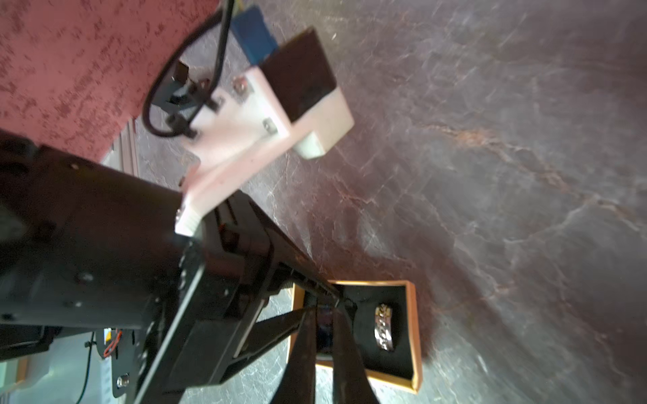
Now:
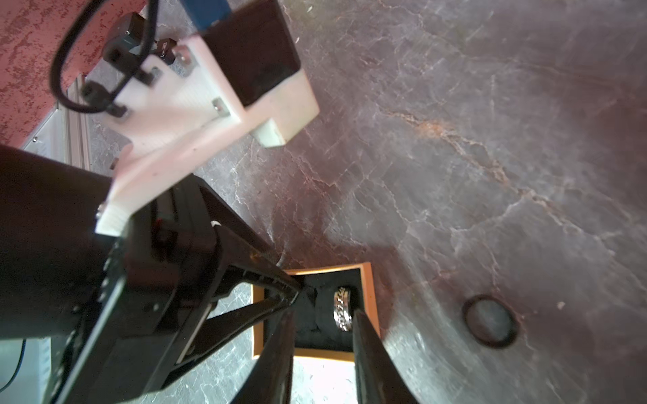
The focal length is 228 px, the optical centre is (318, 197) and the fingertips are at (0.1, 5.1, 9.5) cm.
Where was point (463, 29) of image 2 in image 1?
[494, 36]
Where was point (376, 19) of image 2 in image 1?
[401, 38]
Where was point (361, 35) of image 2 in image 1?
[387, 54]
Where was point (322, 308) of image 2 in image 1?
[361, 323]
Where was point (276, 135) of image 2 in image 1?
[317, 146]
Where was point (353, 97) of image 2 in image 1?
[384, 114]
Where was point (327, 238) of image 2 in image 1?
[368, 256]
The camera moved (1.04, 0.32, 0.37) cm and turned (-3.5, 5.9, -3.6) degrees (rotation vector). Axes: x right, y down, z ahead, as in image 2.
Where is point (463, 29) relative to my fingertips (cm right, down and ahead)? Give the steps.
In image 1: (494, 36)
Lens distortion: small
Without the rotation = (494, 36) rotated by (3.5, -5.9, 3.6) degrees = (475, 38)
Disparity in x = 475 - 463 = 12 px
Pixels from centre = 475 - 318 = 157 px
Depth = (focal length * move right - pixels from centre * move ahead) / disparity = (228 * 1.04 - 157 * 0.37) / 12 = (237.12 - 58.09) / 12 = 179.03 / 12 = 14.9 cm
Right of the camera: about 9.5 cm
Down from the camera: about -10.3 cm
Offset = (right, down, depth) - fingertips = (9.5, -10.3, 14.9) - (0.1, 5.1, 9.5) = (9.4, -15.4, 5.4) cm
Is that point where the fingertips would close? no
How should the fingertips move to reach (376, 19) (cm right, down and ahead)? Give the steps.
In image 1: (401, 38)
Lens distortion: small, but non-square pixels can throw off triangulation
Depth by eye: about 17.8 cm
Right of the camera: about 4.5 cm
Down from the camera: about -13.0 cm
Offset = (right, down, depth) - fingertips = (4.5, -13.0, 17.8) - (0.1, 5.1, 9.5) = (4.4, -18.1, 8.3) cm
Is that point where the fingertips would close? no
